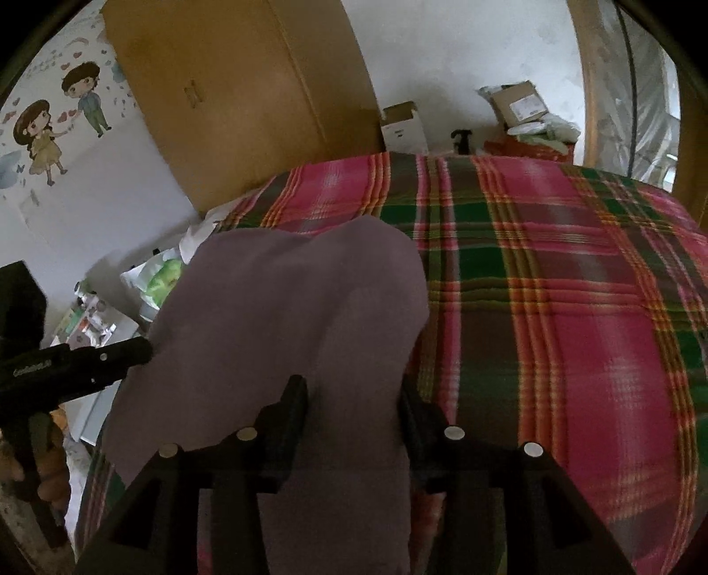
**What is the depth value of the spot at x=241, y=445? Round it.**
7 cm

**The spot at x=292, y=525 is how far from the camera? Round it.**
8 cm

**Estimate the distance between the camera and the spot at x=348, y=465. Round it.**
10 cm

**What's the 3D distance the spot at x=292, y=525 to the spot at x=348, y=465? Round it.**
4 cm

